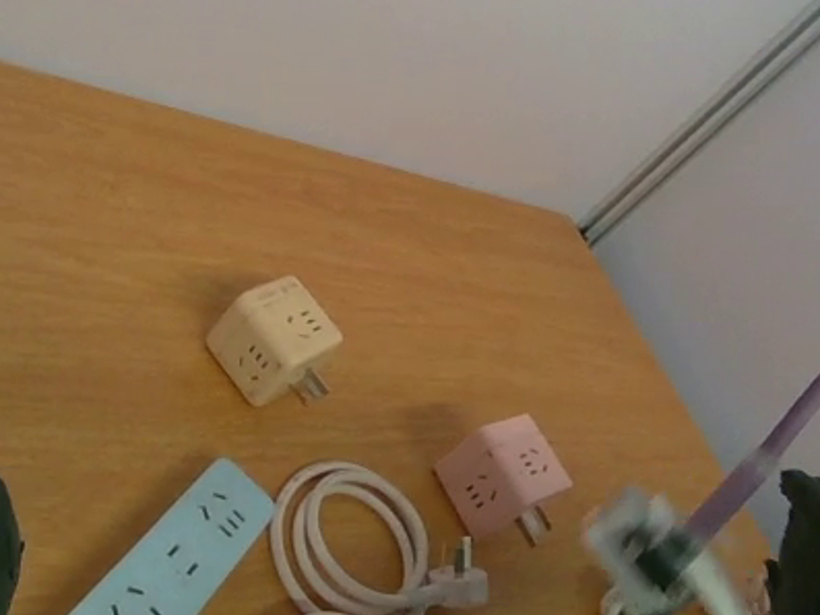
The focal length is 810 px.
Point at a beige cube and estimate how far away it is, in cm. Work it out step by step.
Position in the image: (273, 343)
Edge pixels: (238, 295), (316, 394)
Span in the image = √((316 − 238)² + (394 − 295)²) = 126 px
Real span ≈ 8.2 cm
Depth = focal length × real span / span in the image = 810 × 8.2 / 126 = 52.7 cm
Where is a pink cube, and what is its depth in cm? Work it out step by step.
Position in the image: (505, 477)
Edge pixels: (453, 504), (550, 446)
Span in the image = √((550 − 453)² + (504 − 446)²) = 113 px
Real span ≈ 7.9 cm
Depth = focal length × real span / span in the image = 810 × 7.9 / 113 = 56.6 cm
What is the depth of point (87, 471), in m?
0.42
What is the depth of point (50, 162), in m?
0.56
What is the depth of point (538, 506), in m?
0.57
